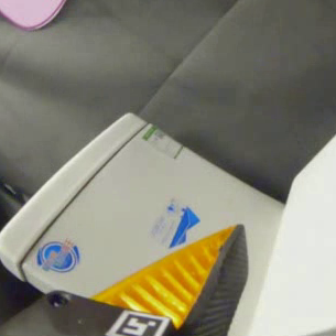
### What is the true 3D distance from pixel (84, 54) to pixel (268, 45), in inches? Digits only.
14.9

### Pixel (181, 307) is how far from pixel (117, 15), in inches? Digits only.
26.4

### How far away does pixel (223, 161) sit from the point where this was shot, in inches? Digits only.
27.6

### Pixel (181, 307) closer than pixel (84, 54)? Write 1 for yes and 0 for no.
1

